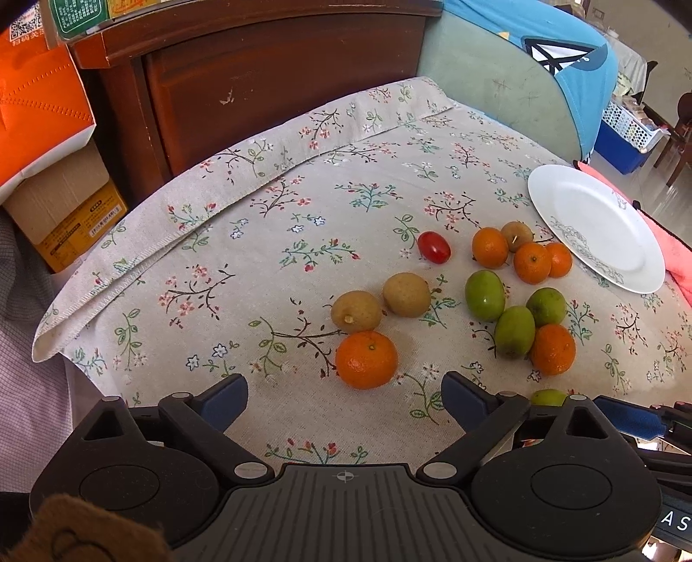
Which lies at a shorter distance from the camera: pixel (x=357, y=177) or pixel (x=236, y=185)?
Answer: pixel (x=236, y=185)
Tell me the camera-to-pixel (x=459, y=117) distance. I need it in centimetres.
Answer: 42.6 centimetres
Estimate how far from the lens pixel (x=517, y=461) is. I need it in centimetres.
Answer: 5.9 centimetres
